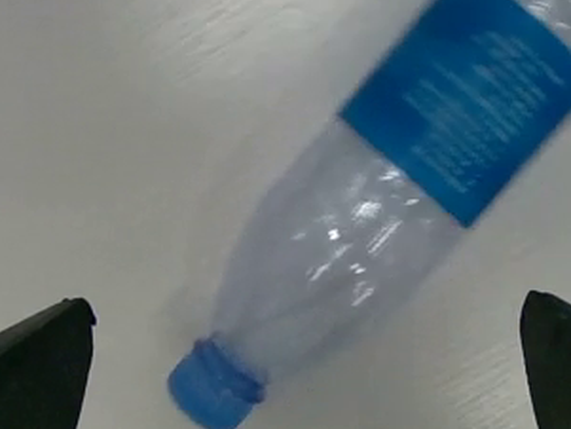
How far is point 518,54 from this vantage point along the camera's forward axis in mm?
233

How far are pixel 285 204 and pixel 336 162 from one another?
27 millimetres

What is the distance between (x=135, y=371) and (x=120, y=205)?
7.0cm

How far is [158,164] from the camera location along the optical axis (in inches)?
12.07

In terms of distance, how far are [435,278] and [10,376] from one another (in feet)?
0.706

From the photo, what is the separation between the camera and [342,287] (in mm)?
308

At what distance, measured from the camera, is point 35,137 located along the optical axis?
30.9cm

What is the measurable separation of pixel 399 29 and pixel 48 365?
0.684 feet

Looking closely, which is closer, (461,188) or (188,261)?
(461,188)

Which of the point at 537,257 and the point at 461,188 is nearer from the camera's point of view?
the point at 461,188

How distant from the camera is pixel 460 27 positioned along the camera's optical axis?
0.240 meters

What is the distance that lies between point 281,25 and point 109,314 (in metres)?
0.137

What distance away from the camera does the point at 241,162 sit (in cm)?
30.4

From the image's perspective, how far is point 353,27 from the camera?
294 millimetres

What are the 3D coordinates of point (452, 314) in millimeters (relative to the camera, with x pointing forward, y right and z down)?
(306, 69, 41)

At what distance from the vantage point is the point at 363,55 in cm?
29.5

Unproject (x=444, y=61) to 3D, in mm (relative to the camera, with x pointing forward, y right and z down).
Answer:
(239, 52, -49)

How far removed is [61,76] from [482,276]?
188mm

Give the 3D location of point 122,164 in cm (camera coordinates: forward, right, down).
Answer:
(30.8, -6.5, -2.0)

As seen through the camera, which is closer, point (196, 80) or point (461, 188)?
point (461, 188)

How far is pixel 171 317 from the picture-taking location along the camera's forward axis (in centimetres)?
31.4
